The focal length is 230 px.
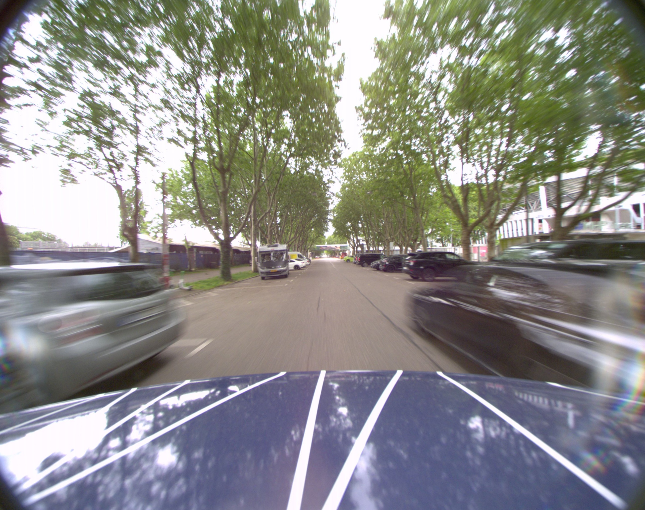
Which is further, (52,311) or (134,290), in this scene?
(134,290)

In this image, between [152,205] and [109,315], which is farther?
[152,205]

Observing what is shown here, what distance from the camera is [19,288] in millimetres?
2276

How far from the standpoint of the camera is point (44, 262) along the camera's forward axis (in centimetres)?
1265

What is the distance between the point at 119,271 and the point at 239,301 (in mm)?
14324

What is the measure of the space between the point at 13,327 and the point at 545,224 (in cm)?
10103

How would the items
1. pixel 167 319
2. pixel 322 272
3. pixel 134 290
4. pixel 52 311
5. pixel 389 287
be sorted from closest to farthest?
pixel 52 311 < pixel 134 290 < pixel 167 319 < pixel 389 287 < pixel 322 272

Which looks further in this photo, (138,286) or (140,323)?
(138,286)

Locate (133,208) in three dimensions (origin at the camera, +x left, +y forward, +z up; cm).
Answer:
(1430, 1704, 367)

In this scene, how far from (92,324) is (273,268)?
1464cm

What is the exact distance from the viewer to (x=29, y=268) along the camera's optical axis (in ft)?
39.4

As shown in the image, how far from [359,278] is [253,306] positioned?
363 inches

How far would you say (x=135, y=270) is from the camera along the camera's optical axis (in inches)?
674

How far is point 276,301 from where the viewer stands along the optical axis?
8.83 m

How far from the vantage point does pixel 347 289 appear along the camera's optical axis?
1100cm

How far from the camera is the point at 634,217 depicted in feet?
172

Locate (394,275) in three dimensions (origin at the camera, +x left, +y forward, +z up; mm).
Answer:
(-5744, 18484, -1437)

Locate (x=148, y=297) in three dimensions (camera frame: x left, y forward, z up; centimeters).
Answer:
(247, 318, -57)

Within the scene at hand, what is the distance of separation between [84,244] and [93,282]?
108 m

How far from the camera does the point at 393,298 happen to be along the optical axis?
8.75 metres

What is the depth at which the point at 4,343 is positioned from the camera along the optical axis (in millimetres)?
2070

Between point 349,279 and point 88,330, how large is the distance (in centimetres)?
1400

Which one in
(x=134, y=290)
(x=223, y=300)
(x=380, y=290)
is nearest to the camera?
(x=134, y=290)
